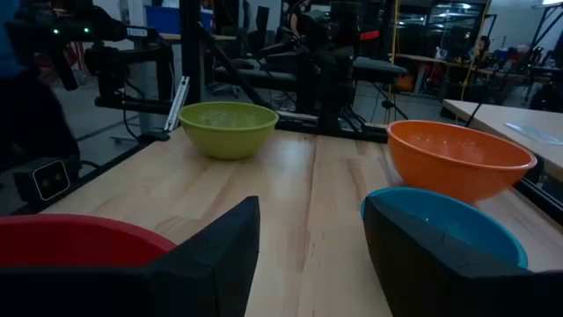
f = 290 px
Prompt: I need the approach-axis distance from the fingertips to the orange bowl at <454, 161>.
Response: 24.8 cm in the pointing direction.

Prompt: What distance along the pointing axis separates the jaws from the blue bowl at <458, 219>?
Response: 19.3 cm from the fingertips.

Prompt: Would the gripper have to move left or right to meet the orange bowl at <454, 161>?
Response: The orange bowl at <454, 161>? right.

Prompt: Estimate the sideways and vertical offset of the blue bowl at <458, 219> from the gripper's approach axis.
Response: The gripper should go 19.3 cm right and 12.6 cm down.

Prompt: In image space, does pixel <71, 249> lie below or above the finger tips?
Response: In the photo, pixel <71, 249> is below the finger tips.

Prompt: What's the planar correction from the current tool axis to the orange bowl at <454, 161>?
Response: Go 20.8 cm right and 7.5 cm down.

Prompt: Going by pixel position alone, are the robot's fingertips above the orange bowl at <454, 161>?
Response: No.

